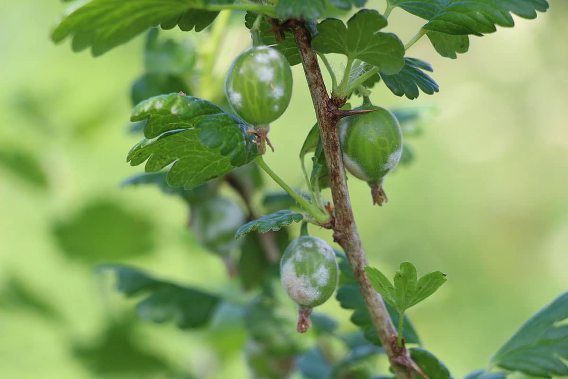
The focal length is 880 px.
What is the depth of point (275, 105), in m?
0.177
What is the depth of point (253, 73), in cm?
17.6
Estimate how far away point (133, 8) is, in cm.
17.1
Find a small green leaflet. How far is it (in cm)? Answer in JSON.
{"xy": [190, 139], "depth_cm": 19.2}
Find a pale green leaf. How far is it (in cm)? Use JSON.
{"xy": [361, 40], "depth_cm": 18.1}
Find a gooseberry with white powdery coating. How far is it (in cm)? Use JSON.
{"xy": [371, 147], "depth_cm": 18.9}
